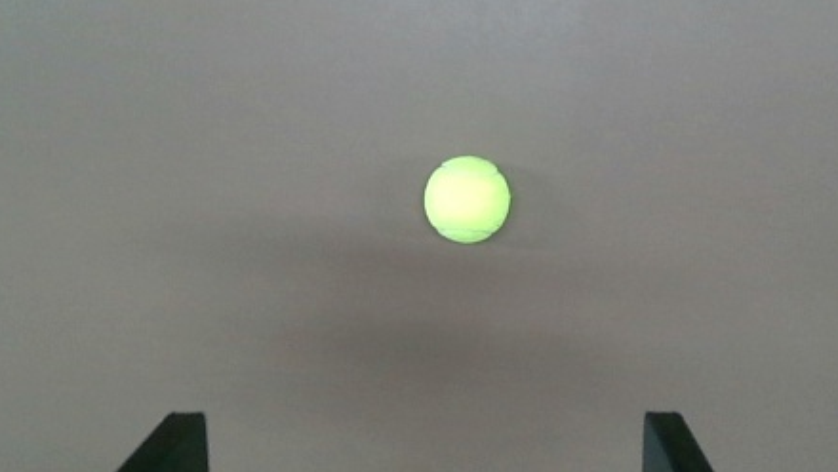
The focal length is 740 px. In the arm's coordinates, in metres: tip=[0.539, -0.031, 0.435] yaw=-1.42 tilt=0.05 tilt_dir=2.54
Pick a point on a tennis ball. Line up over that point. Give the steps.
Tennis ball: pixel (465, 198)
Going straight down, the gripper lands at: (477, 163)
Offset right in the picture ≈ -0.010 m
Offset up in the picture ≈ -0.024 m
Picture right, in the arm's axes = (cos(yaw), sin(yaw)) = (cos(-1.42), sin(-1.42)) = (0.150, -0.989)
Picture up, in the arm's axes = (-sin(yaw), cos(yaw)) = (0.989, 0.150)
Move = offset right × picture right + offset up × picture up = -0.010 × (0.150, -0.989) + (-0.024) × (0.989, 0.150) = (-0.025, 0.006) m
New position = tip + move = (0.539, -0.031) + (-0.025, 0.006) = (0.514, -0.025) m
Distance to move = √((-0.025)² + 0.006²) = 0.026 m
Lined up to begin with (within 0.02 m)? 0.026 ≥ 0.02, so no
